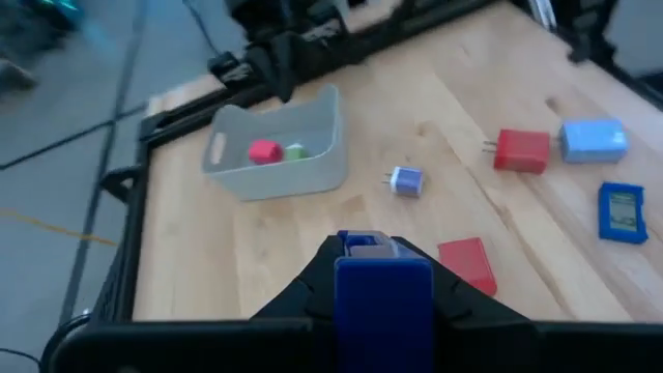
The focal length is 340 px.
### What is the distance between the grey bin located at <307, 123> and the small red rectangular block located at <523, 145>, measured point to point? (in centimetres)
About 30.6 cm, straight-line.

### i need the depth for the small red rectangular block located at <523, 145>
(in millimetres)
That's 400 mm.

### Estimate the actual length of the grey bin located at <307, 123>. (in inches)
Maybe 7.9 in.

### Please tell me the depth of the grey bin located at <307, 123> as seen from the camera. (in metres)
Close to 0.534 m.

